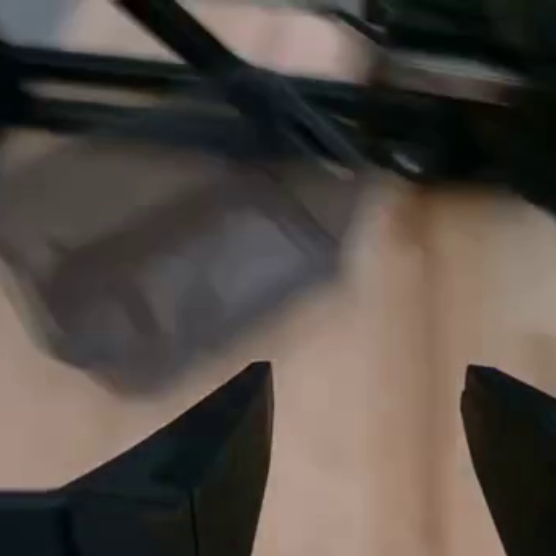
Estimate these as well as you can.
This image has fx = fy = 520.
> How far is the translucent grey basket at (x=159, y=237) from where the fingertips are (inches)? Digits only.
11
